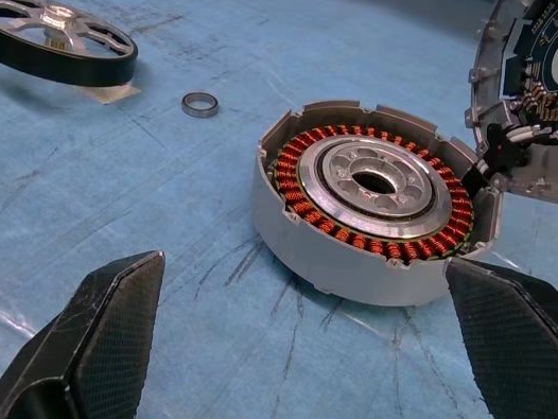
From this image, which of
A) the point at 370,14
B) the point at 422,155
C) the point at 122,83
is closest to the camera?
the point at 422,155

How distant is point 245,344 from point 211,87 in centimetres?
17.0

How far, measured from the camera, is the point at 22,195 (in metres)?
0.165

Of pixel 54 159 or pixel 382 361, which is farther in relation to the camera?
pixel 54 159

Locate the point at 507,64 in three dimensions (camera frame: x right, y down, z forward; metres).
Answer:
(0.080, -0.051, 0.152)

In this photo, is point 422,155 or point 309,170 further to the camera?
point 422,155

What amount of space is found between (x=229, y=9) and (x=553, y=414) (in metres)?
0.359

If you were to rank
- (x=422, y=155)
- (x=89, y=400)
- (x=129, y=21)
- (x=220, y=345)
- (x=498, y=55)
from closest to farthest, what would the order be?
(x=89, y=400)
(x=220, y=345)
(x=498, y=55)
(x=422, y=155)
(x=129, y=21)

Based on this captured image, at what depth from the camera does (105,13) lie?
1.014ft

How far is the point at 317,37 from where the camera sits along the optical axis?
1.097ft

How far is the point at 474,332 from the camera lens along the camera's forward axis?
0.288ft

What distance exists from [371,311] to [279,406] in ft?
0.167

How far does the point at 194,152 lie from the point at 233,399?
12.2 centimetres

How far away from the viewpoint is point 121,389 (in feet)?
0.234

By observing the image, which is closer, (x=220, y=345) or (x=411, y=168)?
(x=220, y=345)

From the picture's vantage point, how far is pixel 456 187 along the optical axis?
170 millimetres

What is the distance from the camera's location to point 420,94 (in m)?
0.289

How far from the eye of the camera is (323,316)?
14.9 centimetres

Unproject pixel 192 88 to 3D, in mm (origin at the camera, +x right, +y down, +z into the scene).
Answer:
(-51, -72, 249)

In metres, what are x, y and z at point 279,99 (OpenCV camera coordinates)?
(0.000, -0.066, 0.255)

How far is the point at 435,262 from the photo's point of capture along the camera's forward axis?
13.8 cm
